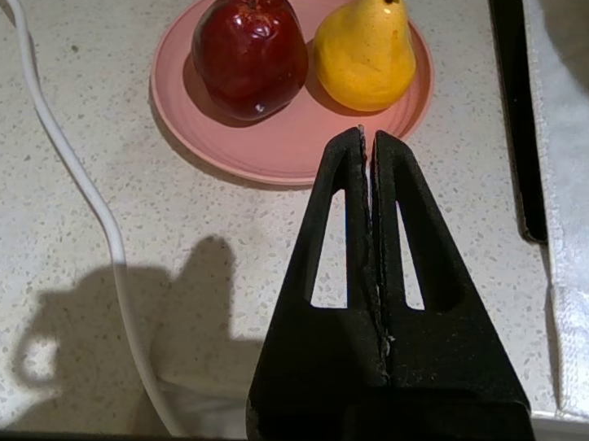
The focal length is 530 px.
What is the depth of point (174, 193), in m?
0.329
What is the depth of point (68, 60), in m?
0.382
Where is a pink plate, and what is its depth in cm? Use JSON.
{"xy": [266, 150], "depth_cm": 34.4}
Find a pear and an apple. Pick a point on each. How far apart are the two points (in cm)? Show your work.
Pear: pixel (364, 50), depth: about 32.6 cm
Apple: pixel (248, 42), depth: about 31.0 cm
Offset in the image plane: about 6.9 cm
Depth offset = 32.6 - 31.0 = 1.6 cm
Straight-line distance = sqrt(offset in the image plane^2 + depth offset^2) = sqrt(6.9^2 + 1.6^2) = 7.1 cm
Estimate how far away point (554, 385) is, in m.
0.277
